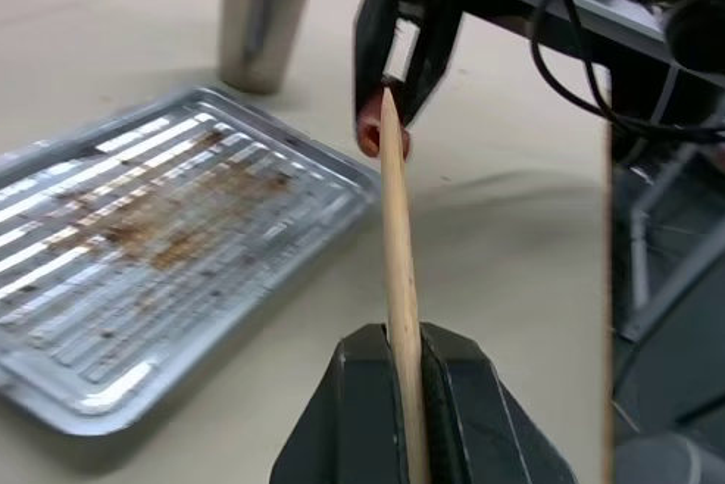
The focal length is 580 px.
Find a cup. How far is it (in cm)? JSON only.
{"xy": [258, 18], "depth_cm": 35.9}
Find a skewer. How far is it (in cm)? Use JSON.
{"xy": [396, 231], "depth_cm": 10.6}
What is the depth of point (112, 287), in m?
0.23
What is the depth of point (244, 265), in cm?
26.1
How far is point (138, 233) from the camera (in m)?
0.26
